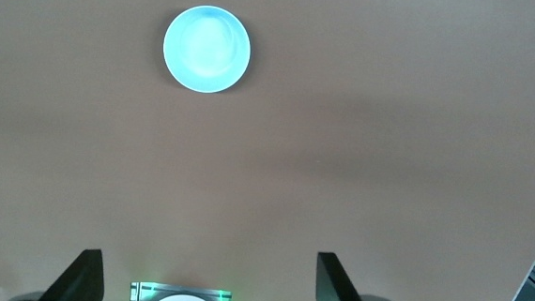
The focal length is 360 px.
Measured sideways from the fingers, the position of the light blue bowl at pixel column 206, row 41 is 1.2 inches left.
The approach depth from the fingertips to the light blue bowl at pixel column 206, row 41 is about 15.6 inches.
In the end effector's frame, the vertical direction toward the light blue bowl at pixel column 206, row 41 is up.
